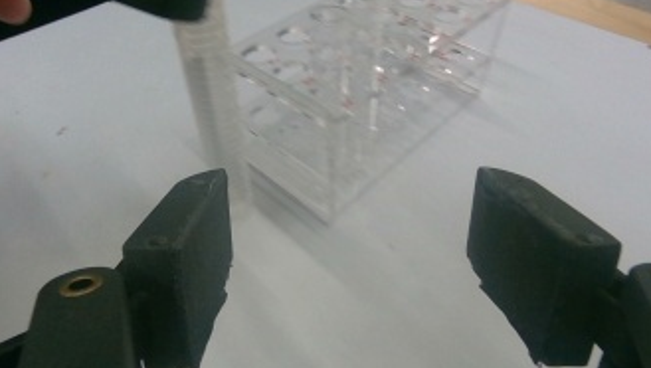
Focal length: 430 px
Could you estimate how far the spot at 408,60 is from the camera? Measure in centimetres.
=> 21.7 centimetres
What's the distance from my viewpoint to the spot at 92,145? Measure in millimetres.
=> 281 millimetres
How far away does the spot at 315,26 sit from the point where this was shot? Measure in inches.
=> 9.4 inches
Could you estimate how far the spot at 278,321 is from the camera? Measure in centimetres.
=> 19.8 centimetres
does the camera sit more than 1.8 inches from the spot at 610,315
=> Yes
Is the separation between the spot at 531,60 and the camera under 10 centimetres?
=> No
